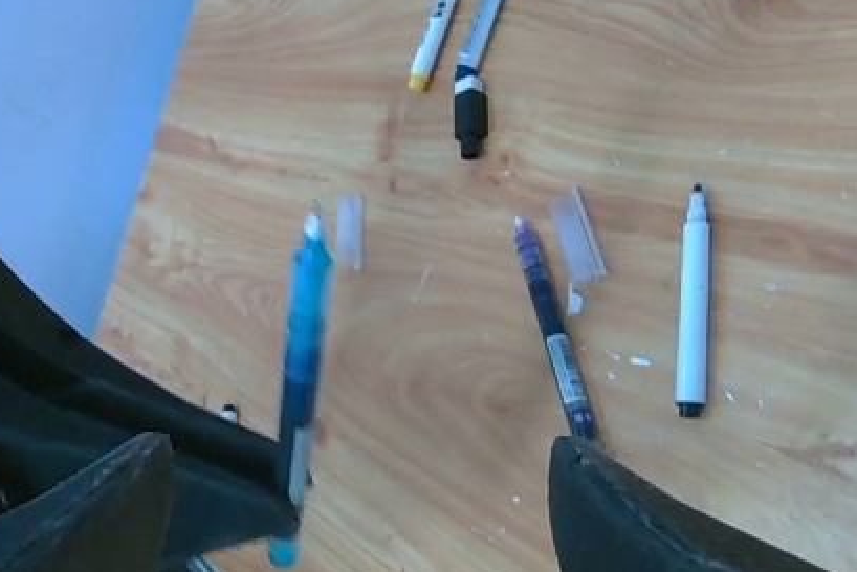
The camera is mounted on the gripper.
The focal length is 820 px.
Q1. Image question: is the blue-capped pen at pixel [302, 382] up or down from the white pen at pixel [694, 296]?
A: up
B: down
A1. B

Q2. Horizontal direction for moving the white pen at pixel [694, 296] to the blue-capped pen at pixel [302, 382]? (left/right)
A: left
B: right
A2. A

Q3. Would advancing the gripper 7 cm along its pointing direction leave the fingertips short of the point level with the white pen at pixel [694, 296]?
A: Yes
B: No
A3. A

